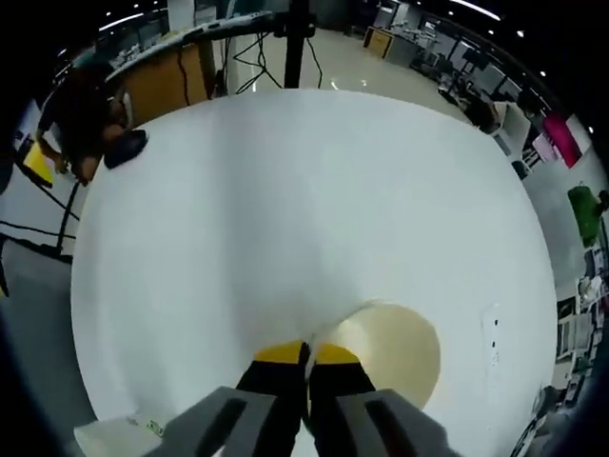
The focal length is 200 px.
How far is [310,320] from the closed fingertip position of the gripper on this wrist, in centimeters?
4.0

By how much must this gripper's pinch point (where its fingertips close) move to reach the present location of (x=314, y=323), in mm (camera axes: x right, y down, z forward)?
(-4, 14, 37)

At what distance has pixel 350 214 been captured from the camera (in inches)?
8.16

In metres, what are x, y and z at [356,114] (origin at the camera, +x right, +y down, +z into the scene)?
(0.086, -0.221, 0.282)

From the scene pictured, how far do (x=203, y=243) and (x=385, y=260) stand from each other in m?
0.185

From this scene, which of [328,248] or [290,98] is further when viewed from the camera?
[290,98]

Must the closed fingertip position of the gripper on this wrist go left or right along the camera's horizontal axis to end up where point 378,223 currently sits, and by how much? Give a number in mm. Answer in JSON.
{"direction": "right", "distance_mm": 68}

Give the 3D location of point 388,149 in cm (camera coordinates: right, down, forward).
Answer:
(12.5, -14.3, 25.9)

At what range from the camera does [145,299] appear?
0.148m

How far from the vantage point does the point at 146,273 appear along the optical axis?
15.7cm

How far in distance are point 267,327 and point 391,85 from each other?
2.999m

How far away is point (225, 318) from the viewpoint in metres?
0.156

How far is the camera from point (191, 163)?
8.23 inches

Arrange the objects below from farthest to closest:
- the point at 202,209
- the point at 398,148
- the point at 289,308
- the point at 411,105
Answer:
the point at 411,105, the point at 398,148, the point at 202,209, the point at 289,308

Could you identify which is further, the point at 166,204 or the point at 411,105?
the point at 411,105

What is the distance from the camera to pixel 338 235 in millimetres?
197

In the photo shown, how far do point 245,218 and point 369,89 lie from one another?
240.4 centimetres

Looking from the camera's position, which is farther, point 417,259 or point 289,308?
point 417,259

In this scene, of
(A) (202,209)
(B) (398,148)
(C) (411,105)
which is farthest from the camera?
(C) (411,105)

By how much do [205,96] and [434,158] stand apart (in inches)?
67.14

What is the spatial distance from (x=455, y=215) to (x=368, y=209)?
154mm

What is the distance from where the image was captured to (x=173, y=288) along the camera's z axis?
0.158m

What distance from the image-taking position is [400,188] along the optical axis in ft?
0.762

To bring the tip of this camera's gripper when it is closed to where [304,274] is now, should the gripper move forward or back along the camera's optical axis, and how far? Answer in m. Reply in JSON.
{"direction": "forward", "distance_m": 0.052}

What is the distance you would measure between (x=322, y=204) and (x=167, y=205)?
0.176 m

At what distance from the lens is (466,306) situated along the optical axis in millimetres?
188

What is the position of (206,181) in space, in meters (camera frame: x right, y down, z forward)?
(-0.114, -0.072, 0.202)
